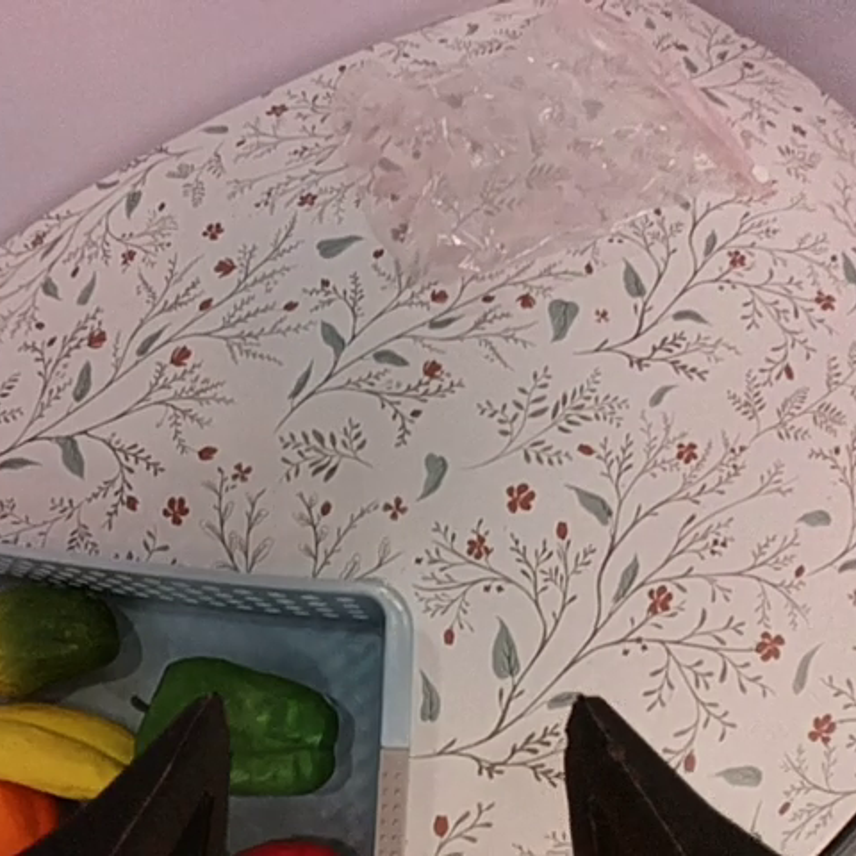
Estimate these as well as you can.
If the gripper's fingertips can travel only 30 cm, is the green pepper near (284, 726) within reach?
yep
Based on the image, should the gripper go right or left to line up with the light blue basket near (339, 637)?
left
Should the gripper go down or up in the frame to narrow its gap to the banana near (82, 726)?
down
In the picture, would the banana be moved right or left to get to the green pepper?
right
